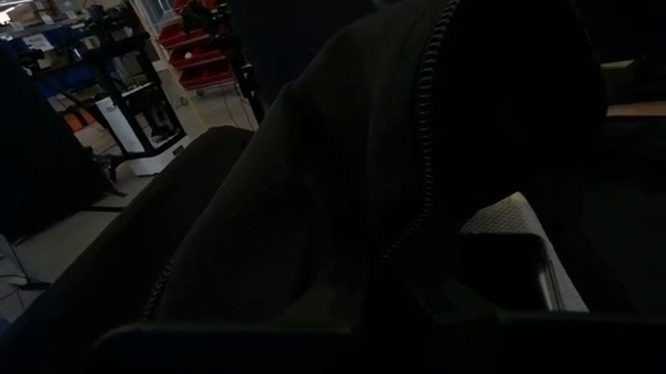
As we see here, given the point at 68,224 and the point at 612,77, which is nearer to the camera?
the point at 612,77

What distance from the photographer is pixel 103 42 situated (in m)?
2.603

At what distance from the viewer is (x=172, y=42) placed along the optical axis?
4.543 metres

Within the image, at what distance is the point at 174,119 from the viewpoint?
3.328m

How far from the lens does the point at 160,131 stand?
326.8cm

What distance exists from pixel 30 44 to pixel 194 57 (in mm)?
1728

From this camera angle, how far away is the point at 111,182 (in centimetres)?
325.8

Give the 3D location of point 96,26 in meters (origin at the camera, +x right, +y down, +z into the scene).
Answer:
(-1.819, -1.249, 2.533)

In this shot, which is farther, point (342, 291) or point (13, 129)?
point (13, 129)

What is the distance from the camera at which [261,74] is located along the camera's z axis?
4.867 ft

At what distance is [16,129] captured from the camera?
8.249 feet

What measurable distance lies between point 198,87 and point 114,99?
1.962 metres

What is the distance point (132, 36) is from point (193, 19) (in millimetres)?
969

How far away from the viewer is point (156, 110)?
10.517 feet

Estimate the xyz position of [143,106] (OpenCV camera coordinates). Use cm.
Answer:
(-176.1, -76.9, 306.2)

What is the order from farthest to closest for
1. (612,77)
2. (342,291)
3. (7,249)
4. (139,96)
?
1. (139,96)
2. (7,249)
3. (612,77)
4. (342,291)

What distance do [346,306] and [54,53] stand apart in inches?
175.62
